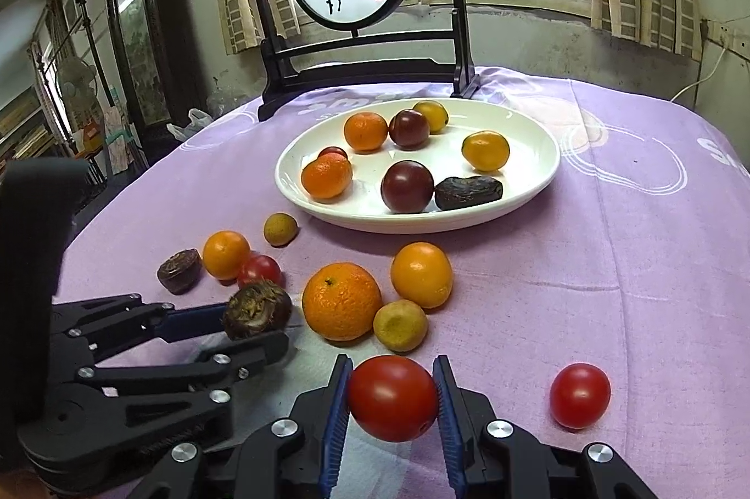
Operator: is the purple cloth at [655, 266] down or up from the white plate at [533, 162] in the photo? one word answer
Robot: Down.
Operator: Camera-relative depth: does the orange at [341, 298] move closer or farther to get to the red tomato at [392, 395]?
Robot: Closer.
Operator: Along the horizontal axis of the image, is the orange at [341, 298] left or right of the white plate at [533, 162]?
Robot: Left.
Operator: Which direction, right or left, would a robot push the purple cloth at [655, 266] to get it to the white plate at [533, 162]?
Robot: Left.
